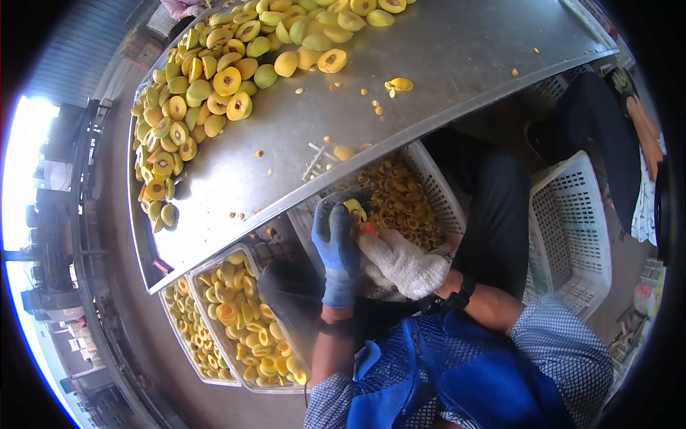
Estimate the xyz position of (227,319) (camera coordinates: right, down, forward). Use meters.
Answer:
(-0.353, 0.340, 0.576)

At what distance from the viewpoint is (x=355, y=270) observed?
319 millimetres

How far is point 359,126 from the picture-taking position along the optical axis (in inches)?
14.57

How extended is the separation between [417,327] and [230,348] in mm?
713

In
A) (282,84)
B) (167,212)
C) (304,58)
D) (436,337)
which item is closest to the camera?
(436,337)

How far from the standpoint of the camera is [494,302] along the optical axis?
25.5 centimetres

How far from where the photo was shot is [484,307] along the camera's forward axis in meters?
0.26

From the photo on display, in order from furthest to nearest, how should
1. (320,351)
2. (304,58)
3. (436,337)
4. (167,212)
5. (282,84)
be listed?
1. (167,212)
2. (282,84)
3. (304,58)
4. (320,351)
5. (436,337)

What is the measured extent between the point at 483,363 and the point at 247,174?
513 mm

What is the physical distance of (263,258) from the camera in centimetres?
62.7

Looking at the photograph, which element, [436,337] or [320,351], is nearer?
[436,337]

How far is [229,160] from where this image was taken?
0.45 meters

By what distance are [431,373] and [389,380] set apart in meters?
0.06

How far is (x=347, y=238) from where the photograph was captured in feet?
0.95

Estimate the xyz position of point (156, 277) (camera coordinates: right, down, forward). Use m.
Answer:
(-0.625, 0.223, 0.538)

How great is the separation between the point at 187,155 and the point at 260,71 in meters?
0.29

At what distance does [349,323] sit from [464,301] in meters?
0.24

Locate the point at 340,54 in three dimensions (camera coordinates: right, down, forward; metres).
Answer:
(0.004, -0.315, 0.355)

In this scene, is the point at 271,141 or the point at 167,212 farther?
the point at 167,212

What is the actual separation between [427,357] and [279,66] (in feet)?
1.95

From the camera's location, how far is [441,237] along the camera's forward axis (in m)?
0.68

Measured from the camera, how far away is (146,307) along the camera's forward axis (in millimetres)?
1200

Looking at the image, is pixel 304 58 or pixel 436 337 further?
pixel 304 58
